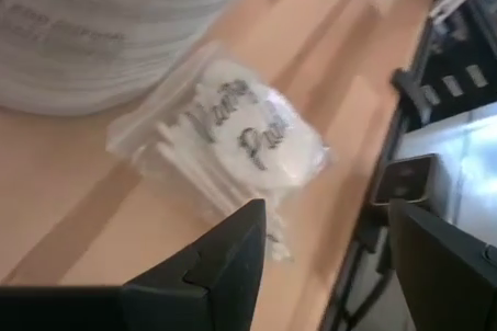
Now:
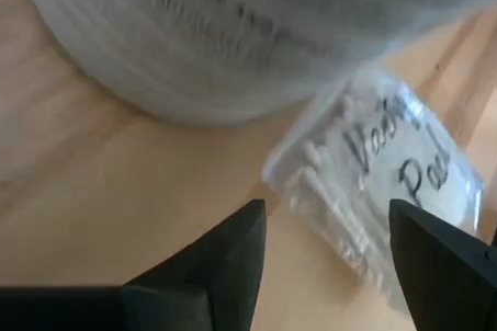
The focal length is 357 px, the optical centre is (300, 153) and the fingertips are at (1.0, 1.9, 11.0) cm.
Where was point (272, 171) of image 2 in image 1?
[119, 145]
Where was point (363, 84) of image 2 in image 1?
[212, 74]
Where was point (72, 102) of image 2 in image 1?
out of view
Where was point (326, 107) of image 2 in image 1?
[176, 93]
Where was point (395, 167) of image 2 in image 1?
[236, 135]
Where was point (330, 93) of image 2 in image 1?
[180, 82]
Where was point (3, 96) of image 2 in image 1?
out of view
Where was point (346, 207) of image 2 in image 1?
[197, 170]
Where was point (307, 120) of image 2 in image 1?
[156, 103]
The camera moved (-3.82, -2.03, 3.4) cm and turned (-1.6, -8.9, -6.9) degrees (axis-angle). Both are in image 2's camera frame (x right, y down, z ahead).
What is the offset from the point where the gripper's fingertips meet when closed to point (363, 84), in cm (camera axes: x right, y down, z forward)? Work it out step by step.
In image 1: (212, 74)
Lens distortion: small
With the camera's turn undone = (212, 74) rotated by (1.6, 8.9, 6.9) degrees = (279, 59)
Disparity in x = 279 - 363 = -84 px
Pixels from centre = 279 - 300 = -21 px
Depth = (focal length * move right - pixels from centre * move ahead) / disparity = (357 * (-3.82) - (-21) * 3.4) / (-84) = (-1363.74 - (-71.4)) / (-84) = -1292.34 / (-84) = 15.4 cm
Right of the camera = (x - centre x) * depth / focal length = (363 - 300) * 15.4 / 357 = 2.7 cm
Down from the camera = (y - centre y) * depth / focal length = (84 - 153) * 15.4 / 357 = -3.0 cm
From the fingertips = (right, down, depth) - fingertips = (2.7, -3.0, 15.4) - (1.0, 1.9, 11.0) = (1.7, -4.9, 4.4) cm
Between the fingers? no
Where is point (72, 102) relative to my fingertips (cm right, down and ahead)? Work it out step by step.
In image 1: out of view, so can't triangulate
Depth ≈ 10.1 cm
Right of the camera = (x - centre x) * depth / focal length = (72 - 300) * 10.1 / 357 = -6.5 cm
Down from the camera = (y - centre y) * depth / focal length = (102 - 153) * 10.1 / 357 = -1.4 cm
From the fingertips = (right, down, depth) - fingertips = (-6.5, -1.4, 10.1) - (1.0, 1.9, 11.0) = (-7.5, -3.3, -0.9) cm
Between the fingers? no
